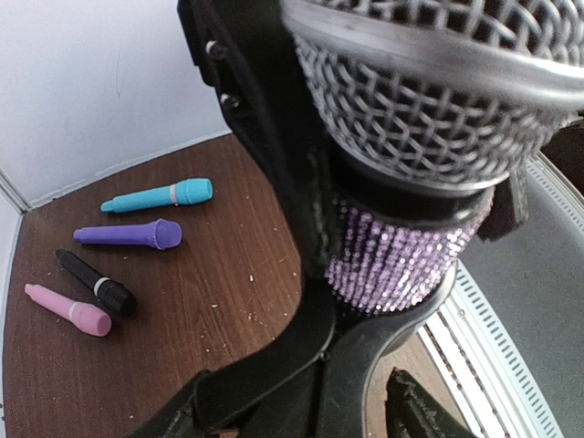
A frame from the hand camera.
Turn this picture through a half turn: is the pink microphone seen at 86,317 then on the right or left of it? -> Right
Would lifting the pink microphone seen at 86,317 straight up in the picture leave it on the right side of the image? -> No
